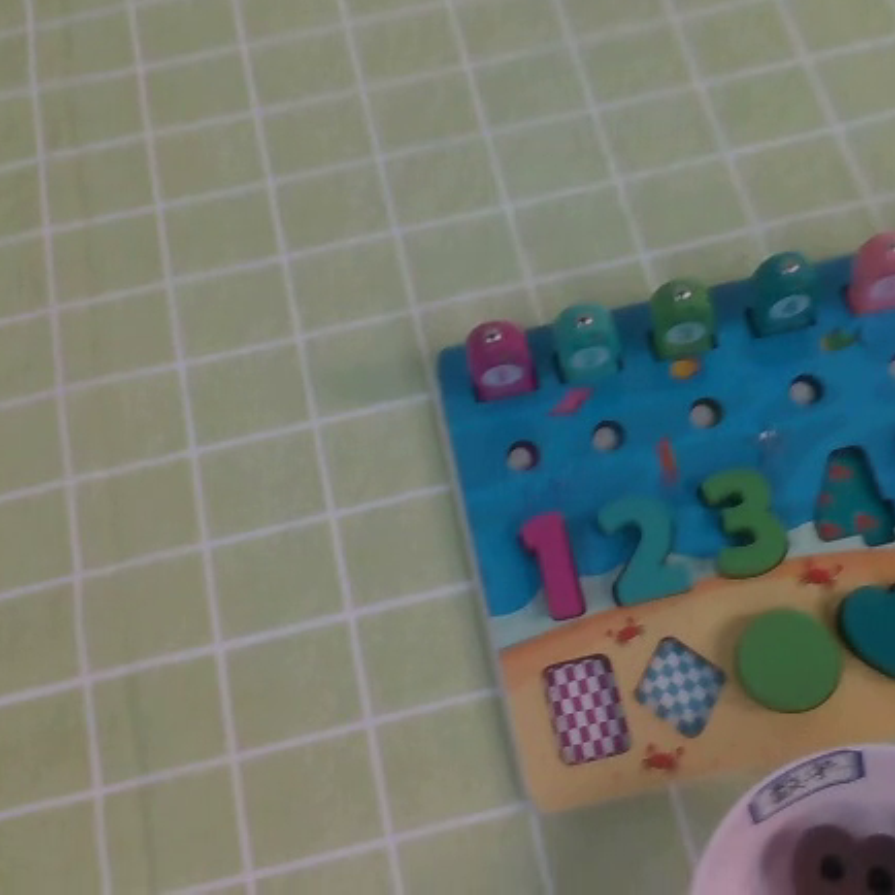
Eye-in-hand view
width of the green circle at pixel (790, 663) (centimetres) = 3.7
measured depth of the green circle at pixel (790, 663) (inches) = 17.2
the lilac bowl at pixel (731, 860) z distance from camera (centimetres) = 38.9
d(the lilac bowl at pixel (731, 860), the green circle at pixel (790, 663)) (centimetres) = 7.5
